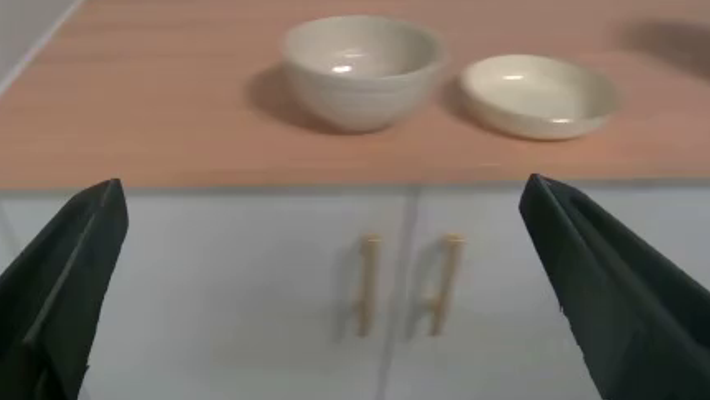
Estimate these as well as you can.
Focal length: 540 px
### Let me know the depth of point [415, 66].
54.4 centimetres

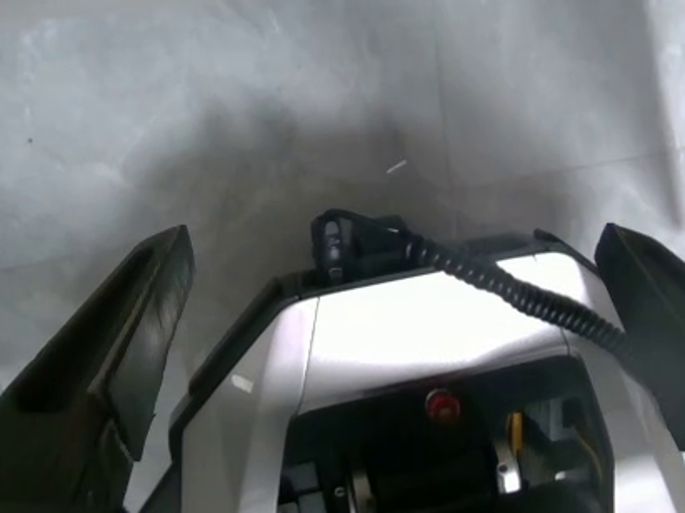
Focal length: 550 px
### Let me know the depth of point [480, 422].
46.7 centimetres

